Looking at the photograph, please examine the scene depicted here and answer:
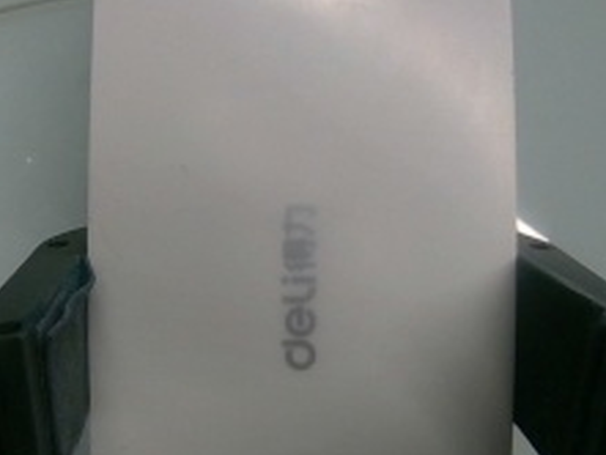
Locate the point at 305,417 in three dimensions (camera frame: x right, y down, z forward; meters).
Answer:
(0.000, 0.028, 0.086)

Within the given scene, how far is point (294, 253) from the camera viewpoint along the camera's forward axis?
0.087 m

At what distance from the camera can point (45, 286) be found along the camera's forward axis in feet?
0.247

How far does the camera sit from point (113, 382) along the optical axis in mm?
84

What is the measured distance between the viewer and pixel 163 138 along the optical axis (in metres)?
0.086

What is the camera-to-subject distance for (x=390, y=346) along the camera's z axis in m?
0.087

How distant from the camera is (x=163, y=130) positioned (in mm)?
86

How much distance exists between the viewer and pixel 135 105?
8.6 centimetres

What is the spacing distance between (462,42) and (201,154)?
42 mm

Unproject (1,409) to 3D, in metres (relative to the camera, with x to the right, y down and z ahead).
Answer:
(-0.035, 0.021, 0.066)

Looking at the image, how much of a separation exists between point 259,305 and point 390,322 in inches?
0.75

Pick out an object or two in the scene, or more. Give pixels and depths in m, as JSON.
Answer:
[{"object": "white eraser", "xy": [300, 253], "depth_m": 0.087}]

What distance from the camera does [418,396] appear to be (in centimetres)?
8.7

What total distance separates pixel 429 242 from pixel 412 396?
0.073ft

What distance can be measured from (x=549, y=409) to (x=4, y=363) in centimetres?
7.1
